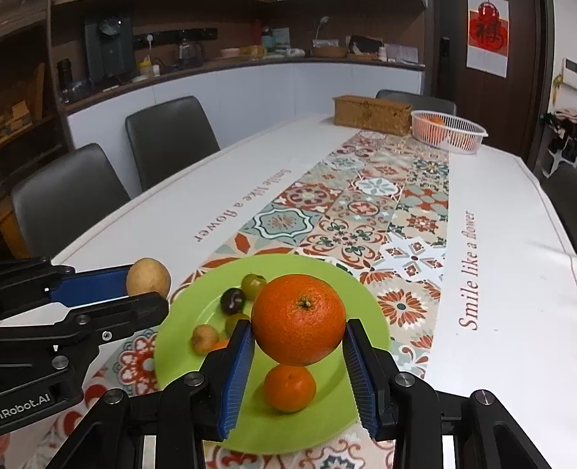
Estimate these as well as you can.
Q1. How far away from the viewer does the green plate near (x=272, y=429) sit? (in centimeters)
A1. 17.3 cm

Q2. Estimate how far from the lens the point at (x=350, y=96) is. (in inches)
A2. 36.1 in

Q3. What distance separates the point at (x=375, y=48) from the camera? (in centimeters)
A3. 160.3 cm

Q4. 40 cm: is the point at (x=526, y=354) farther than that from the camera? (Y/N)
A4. N

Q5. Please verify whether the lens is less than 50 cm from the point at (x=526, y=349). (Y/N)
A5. Y

